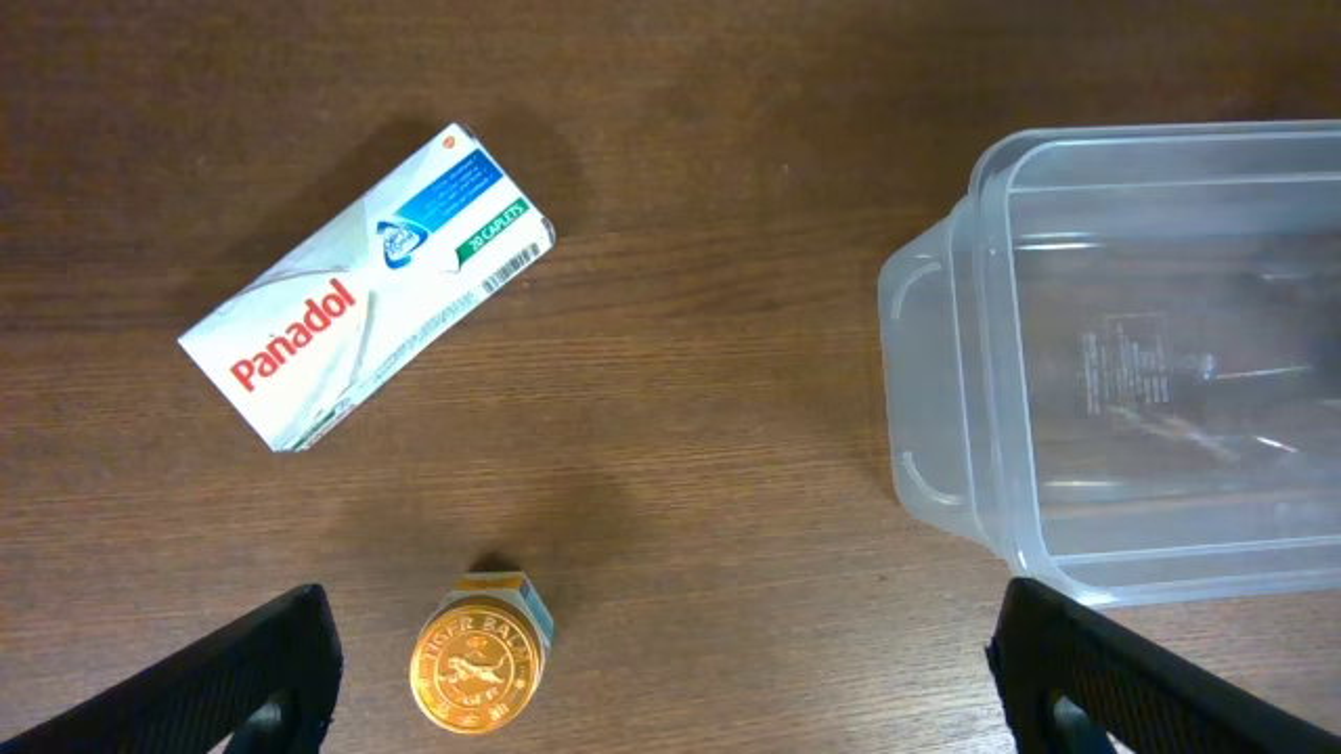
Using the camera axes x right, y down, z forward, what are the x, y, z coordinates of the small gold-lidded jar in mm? [-57, 81, 204]
